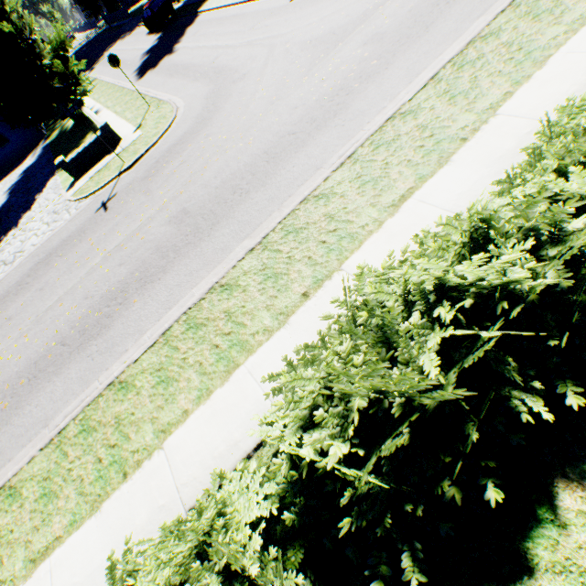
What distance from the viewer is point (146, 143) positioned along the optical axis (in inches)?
481

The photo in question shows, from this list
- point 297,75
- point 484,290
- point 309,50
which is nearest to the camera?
point 484,290

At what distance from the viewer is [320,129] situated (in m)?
7.56

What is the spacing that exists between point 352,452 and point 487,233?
2.82 meters

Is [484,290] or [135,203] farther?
[135,203]

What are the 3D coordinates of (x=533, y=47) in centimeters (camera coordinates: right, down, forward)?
(472, -483, 576)

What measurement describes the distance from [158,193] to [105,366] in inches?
228

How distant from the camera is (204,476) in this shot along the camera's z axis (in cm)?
407

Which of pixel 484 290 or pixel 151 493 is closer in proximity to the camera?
pixel 484 290

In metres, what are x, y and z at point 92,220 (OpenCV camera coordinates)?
(-7.25, -2.63, 10.57)

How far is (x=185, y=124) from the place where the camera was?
1166 cm

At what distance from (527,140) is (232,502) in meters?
6.73

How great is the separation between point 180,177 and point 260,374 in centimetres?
765

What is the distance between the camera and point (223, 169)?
852cm

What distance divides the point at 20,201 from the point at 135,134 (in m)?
8.44

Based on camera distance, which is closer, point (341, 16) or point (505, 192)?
point (505, 192)

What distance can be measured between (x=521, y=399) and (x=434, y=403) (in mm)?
1163

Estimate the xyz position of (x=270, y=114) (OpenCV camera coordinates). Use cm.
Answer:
(-70, -553, 910)

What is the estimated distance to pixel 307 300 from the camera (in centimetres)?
487

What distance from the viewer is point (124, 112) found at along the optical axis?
16422 millimetres

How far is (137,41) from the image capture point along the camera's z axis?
29.2 m

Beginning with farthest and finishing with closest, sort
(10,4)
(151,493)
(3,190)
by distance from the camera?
(3,190)
(10,4)
(151,493)

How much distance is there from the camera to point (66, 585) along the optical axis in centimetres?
407
